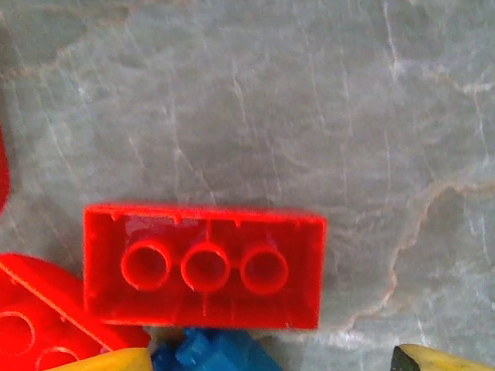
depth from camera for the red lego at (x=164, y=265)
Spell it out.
Four inches.
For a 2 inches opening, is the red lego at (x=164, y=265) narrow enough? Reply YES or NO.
YES.
